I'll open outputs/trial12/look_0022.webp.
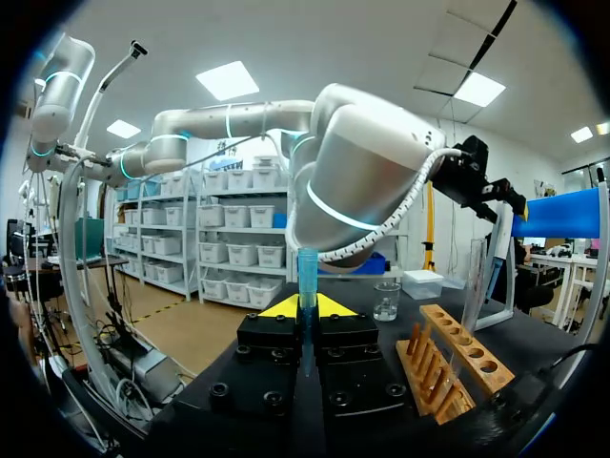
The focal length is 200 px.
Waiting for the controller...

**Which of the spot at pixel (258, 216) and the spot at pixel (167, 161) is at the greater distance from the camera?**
the spot at pixel (258, 216)

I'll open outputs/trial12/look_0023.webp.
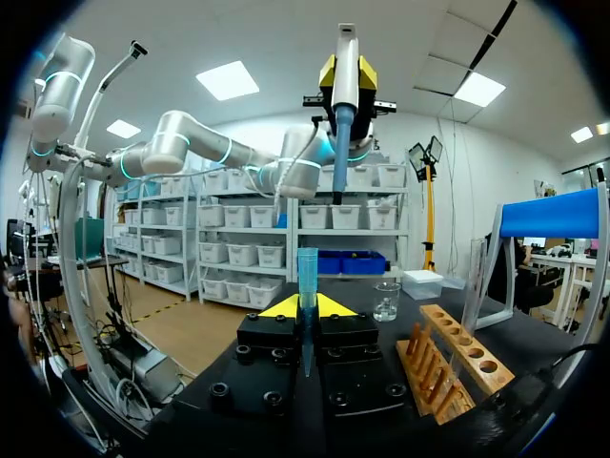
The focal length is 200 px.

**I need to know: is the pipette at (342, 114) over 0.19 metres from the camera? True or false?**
false

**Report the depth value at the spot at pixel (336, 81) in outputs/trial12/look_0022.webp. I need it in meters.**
1.90 metres

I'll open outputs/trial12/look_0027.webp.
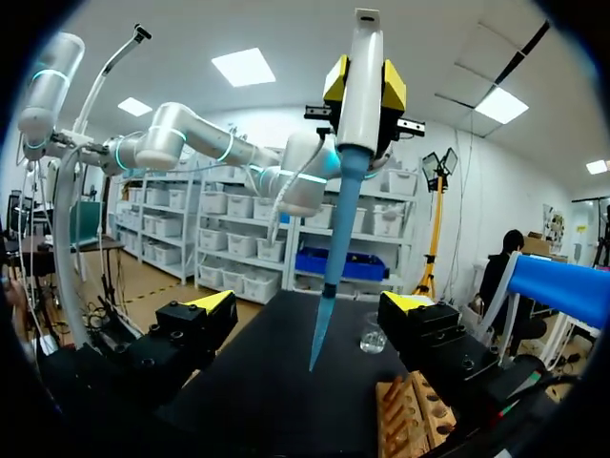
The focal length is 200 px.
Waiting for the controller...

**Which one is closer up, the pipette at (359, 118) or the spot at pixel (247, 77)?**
the pipette at (359, 118)

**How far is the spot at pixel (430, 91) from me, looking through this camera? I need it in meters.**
1.59 metres

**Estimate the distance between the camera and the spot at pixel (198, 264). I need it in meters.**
2.15 metres

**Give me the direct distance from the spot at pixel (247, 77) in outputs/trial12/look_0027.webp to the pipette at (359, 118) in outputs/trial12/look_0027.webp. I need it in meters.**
2.52 metres

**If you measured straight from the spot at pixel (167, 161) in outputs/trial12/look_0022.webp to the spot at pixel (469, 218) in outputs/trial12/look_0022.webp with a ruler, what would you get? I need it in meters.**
3.13 metres

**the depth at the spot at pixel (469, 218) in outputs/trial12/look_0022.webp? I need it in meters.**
2.15 metres

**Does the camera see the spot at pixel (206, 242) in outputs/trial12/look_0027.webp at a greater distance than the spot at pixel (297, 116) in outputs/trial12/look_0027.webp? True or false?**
false

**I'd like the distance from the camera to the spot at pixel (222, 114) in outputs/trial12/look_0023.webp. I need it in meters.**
2.54 metres

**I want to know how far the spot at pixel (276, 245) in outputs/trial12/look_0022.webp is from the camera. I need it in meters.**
2.25 metres

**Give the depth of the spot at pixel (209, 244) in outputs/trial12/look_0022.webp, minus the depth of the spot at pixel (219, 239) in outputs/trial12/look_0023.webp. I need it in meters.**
-0.52 metres

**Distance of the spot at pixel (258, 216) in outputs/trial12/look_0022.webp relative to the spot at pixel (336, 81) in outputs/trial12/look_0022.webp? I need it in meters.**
1.79 metres

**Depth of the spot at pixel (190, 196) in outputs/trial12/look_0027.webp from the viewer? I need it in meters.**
2.16 metres

